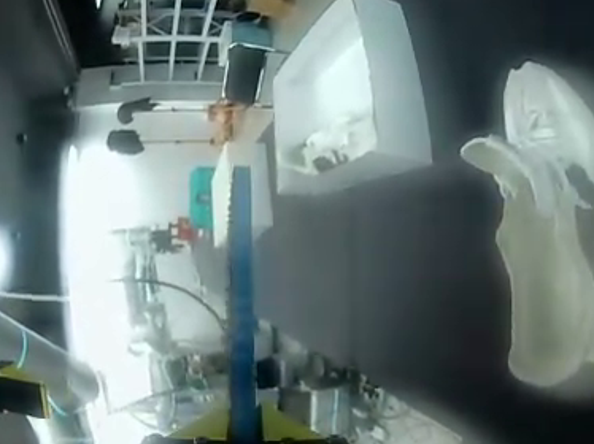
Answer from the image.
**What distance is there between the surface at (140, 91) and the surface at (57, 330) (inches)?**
139.4

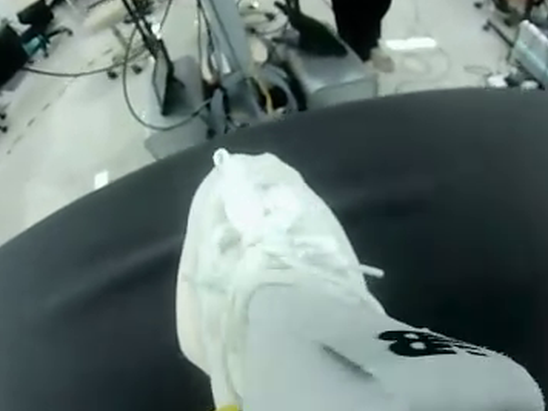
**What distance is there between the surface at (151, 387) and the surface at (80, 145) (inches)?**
71.7

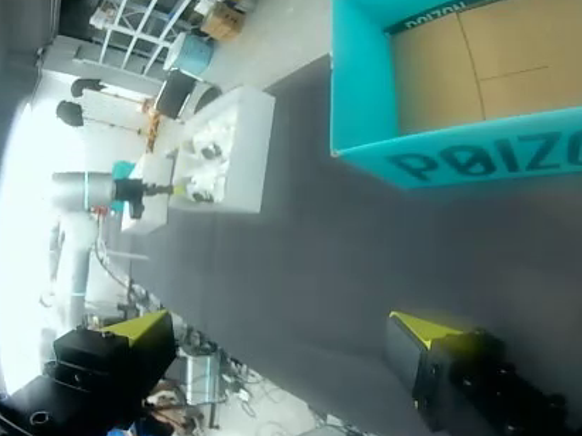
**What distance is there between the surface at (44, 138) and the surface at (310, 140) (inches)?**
187.0

